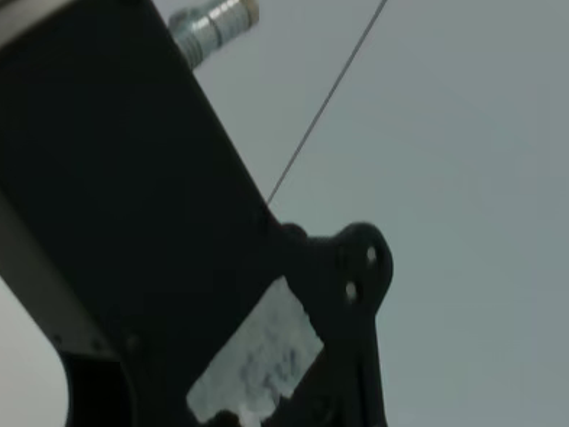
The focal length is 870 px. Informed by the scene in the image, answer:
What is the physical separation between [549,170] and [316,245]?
0.272 meters

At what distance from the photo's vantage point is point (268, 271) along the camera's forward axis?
115 millimetres

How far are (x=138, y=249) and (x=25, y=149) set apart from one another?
0.018m

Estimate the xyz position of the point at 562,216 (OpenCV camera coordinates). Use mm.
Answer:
(114, 1, 364)

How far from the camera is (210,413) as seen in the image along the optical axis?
110mm

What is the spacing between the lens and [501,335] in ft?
1.219

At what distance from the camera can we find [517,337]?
0.367 meters

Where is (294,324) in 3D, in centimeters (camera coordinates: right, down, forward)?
(0.1, 1.5, 11.9)

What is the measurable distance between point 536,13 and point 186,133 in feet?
1.004

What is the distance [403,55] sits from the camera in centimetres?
42.0

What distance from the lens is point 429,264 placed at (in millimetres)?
399

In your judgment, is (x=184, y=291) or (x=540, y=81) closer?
(x=184, y=291)

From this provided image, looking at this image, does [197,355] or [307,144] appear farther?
[307,144]

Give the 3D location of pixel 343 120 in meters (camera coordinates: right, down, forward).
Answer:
(0.030, -0.046, 0.440)

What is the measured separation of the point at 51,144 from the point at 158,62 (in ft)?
0.054

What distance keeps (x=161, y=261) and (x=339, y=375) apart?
35mm

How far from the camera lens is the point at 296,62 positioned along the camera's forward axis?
45.6cm

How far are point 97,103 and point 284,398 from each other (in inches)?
1.86

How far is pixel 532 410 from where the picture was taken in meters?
0.358

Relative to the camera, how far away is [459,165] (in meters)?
0.397

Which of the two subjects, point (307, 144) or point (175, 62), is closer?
point (175, 62)
